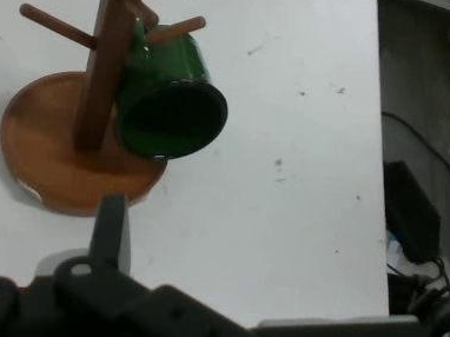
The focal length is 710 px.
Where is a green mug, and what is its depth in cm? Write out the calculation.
Position in the image: (171, 116)
Endpoints: (157, 158), (190, 38)
Apparent span = sqrt((190 - 157)**2 + (158 - 38)**2) = 124 px
Physical span ~ 10.2 cm
Distance = focal length * physical span / apparent span = 710 * 10.2 / 124 = 58.4 cm
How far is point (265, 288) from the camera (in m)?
0.60
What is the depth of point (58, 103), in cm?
64.0
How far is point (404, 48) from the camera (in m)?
1.74
